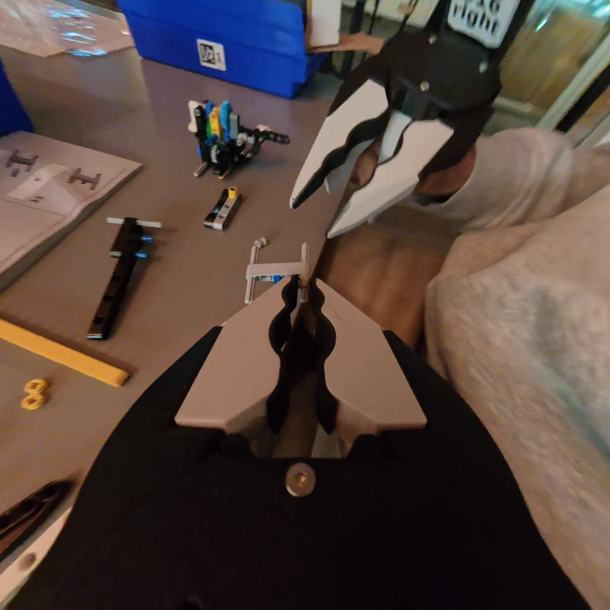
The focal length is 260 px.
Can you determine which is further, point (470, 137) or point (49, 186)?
point (49, 186)

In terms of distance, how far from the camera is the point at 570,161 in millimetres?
230

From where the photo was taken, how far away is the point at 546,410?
11.0 centimetres

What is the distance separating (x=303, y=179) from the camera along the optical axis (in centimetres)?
16.2

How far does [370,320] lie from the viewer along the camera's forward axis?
10.0 cm

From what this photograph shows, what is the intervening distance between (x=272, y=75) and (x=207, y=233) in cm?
34.0

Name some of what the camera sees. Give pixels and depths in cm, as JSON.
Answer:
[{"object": "multicoloured lego assembly", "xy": [224, 137], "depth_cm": 25.6}, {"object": "short black-and-yellow block", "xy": [223, 208], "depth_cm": 23.7}, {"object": "grey table", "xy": [185, 198], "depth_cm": 24.8}, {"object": "yellow beam", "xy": [66, 355], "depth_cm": 14.6}, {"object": "open instruction booklet", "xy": [49, 191], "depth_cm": 21.9}]

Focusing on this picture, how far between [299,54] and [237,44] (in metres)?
0.093

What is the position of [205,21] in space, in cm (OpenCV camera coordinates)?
(-14.1, -40.0, 36.1)

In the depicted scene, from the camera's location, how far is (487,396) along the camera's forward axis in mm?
123

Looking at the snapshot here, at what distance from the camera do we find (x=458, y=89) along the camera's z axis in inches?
6.46

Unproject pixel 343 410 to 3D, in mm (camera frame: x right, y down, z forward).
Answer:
(10, 28, 68)

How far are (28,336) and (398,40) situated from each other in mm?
301

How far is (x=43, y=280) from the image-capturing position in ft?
0.582

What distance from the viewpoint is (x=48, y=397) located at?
14.0cm

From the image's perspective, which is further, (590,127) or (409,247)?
(590,127)

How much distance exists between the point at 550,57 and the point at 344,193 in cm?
469.1

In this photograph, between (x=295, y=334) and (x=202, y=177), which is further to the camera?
(x=202, y=177)
